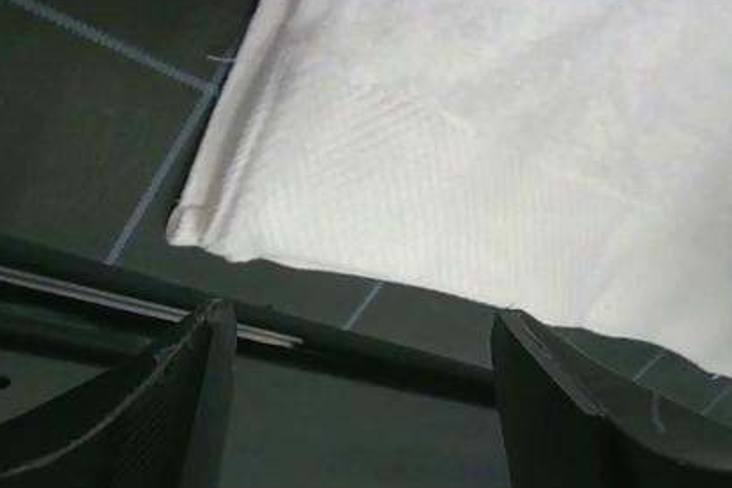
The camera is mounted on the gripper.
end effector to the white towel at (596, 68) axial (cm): 11.9
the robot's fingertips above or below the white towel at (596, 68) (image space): below
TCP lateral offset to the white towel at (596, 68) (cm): 8.1 right
